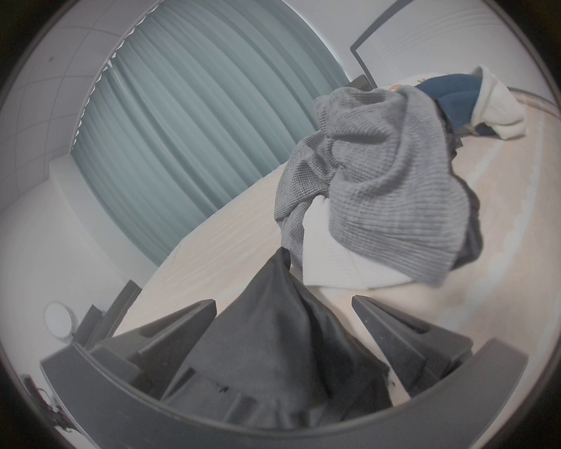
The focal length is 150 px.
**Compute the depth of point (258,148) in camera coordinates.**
around 1203 mm

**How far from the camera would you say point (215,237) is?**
around 536 mm

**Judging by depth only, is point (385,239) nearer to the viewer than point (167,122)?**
yes

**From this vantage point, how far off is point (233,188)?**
around 1389 mm

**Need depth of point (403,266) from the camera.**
around 69 mm

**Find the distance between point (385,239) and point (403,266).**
around 20 mm

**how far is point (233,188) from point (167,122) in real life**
around 923 mm

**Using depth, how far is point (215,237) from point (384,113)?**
around 569 mm

